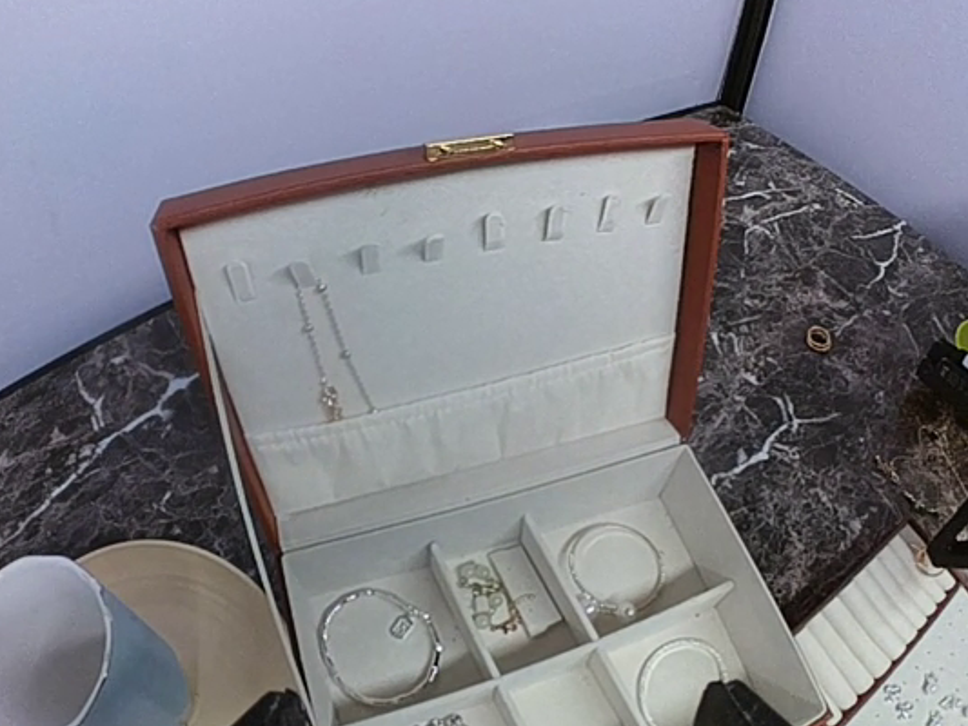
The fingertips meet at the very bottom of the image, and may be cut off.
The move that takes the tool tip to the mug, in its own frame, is 21.6 cm left, 14.7 cm down and 10.1 cm forward.
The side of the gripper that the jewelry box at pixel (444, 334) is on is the left.
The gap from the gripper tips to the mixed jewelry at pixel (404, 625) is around 24.2 cm.
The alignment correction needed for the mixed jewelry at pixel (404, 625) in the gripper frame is 5.0 cm left and 15.7 cm down.
